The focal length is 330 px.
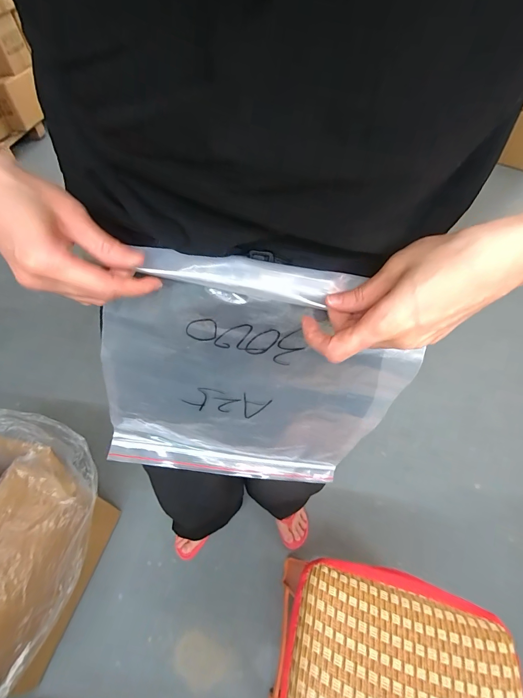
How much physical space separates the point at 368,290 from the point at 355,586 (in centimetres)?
48.2

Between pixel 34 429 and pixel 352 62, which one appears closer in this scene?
pixel 352 62

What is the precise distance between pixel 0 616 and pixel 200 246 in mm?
809

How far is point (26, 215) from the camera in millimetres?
195

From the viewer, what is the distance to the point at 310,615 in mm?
474

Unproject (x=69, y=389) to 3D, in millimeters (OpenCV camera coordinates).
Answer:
(-950, 201, 1621)

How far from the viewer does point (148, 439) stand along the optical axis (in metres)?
0.42

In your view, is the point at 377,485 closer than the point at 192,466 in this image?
No

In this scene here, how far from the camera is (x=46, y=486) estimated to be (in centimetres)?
73.5

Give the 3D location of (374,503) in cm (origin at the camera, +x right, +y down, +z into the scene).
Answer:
(34.8, 48.0, 103.0)

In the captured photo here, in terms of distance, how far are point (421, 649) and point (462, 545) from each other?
2.343 ft

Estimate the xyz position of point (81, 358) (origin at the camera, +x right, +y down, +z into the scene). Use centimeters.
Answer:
(-91.7, 5.3, 166.9)

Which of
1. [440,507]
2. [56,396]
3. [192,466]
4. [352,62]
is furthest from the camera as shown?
[56,396]

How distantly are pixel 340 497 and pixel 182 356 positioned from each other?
0.94 meters

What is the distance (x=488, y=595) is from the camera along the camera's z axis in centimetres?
92.0

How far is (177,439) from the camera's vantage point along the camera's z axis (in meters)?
0.42

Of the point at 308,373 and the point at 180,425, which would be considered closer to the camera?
the point at 308,373

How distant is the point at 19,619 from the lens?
24.62 inches

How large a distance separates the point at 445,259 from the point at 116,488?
118.5cm

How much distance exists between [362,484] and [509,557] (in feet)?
1.55

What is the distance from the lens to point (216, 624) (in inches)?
33.73

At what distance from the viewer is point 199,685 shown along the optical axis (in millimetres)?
806

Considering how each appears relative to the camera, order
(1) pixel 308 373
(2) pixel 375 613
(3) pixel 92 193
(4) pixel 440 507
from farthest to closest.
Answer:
(4) pixel 440 507 → (2) pixel 375 613 → (1) pixel 308 373 → (3) pixel 92 193
